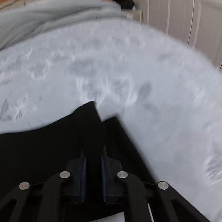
I want to know how far the sheet @ [159, 81] is from the camera.
A) 0.17 metres
B) 0.12 metres
C) 0.26 metres
Answer: C
Give me the depth of point [109, 188].
A) 0.03 metres
B) 0.07 metres
Answer: B
Tell me how far into the scene point [119, 36] sits, measured from the camera.
A) 0.47 metres
B) 0.25 metres
Answer: A
What's the distance to point [30, 58] from the camera position?
A) 0.38 metres
B) 0.21 metres
Answer: A
